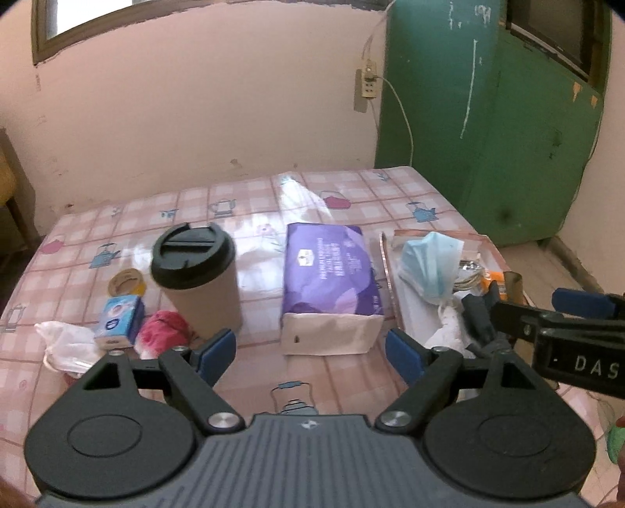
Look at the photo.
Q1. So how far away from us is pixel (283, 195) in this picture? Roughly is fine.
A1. 0.55 meters

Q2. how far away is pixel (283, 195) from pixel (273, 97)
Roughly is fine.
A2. 0.69 meters

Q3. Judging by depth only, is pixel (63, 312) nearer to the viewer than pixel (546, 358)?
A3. no

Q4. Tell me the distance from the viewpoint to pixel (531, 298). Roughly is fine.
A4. 0.94 meters

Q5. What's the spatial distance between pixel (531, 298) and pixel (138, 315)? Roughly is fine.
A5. 1.26 meters

